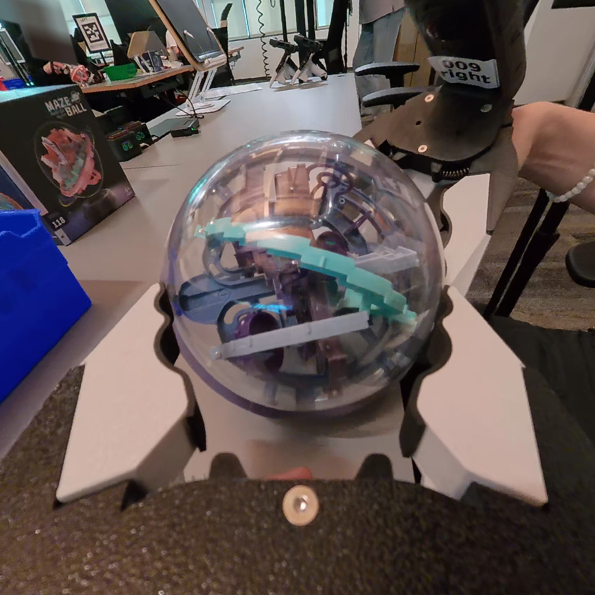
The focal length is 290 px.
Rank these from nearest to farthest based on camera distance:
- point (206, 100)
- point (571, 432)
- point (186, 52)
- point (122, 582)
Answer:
point (122, 582) < point (571, 432) < point (186, 52) < point (206, 100)

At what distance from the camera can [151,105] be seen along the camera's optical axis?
3.122 metres

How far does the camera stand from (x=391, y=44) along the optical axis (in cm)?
250.4

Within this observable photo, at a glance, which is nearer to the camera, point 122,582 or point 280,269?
point 122,582

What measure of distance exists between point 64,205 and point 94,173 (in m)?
0.077

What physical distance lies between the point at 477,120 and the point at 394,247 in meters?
0.134

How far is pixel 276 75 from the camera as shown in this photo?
135.7cm

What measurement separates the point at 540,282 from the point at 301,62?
1.464 m

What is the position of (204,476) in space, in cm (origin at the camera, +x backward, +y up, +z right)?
(-17.6, -11.1, -5.7)

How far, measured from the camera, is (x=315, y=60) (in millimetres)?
1388

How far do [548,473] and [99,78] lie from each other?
4126 millimetres

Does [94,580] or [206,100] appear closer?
[94,580]

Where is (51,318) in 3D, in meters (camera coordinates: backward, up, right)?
(-0.272, -0.020, -0.227)

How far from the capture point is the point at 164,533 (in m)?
0.046

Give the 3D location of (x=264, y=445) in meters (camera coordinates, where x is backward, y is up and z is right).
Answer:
(-0.185, -0.097, -0.021)

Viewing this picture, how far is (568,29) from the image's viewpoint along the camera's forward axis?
2.594 m

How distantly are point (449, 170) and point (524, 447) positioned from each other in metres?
0.188

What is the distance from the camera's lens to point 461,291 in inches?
6.73

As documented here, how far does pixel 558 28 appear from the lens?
2.611m

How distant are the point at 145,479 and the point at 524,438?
0.082m

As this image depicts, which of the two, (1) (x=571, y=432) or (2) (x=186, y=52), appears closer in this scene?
(1) (x=571, y=432)

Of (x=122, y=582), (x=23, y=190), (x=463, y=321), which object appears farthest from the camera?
(x=23, y=190)

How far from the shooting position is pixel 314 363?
122mm
